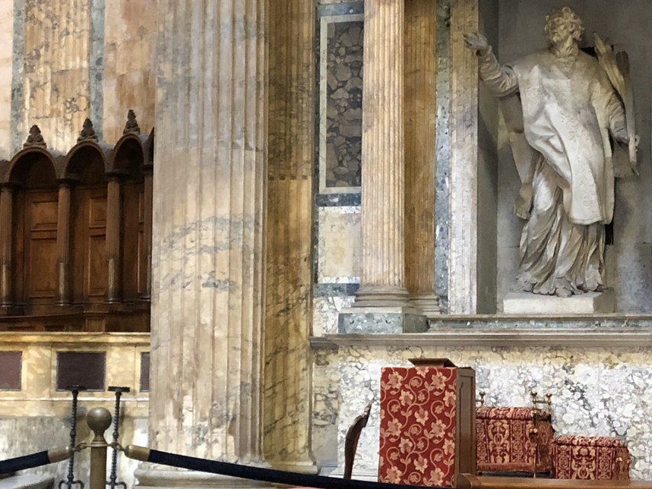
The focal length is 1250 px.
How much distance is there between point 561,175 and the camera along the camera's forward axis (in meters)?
9.96

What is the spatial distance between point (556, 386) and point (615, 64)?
2815 mm

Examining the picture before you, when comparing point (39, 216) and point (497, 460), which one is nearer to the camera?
point (497, 460)

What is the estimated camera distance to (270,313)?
33.3 feet

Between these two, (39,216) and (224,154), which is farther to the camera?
(39,216)

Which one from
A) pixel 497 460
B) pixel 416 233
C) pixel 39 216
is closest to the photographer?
pixel 497 460

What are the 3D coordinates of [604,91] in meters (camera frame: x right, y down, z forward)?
(2.23, -1.22, 10.03)

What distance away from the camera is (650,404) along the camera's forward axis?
8.68m

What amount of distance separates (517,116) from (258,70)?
2.32m

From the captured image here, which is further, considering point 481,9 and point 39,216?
point 39,216

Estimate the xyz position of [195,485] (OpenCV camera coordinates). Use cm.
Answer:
(-97, 179, 925)

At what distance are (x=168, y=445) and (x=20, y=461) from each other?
4.20 m

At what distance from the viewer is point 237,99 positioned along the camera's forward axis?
9.56m

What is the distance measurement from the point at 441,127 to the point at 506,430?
9.43ft

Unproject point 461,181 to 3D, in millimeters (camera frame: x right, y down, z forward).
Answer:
(1119, -523, 10339)

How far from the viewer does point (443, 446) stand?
7.23 m

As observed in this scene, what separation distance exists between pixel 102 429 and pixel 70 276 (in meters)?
8.34

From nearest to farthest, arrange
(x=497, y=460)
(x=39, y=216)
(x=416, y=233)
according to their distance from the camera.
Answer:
(x=497, y=460)
(x=416, y=233)
(x=39, y=216)

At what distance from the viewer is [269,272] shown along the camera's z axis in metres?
10.2

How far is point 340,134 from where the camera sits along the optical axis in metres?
10.4

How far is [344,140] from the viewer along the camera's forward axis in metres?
10.4

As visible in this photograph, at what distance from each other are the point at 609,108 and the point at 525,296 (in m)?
1.64

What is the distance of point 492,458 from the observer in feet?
28.6
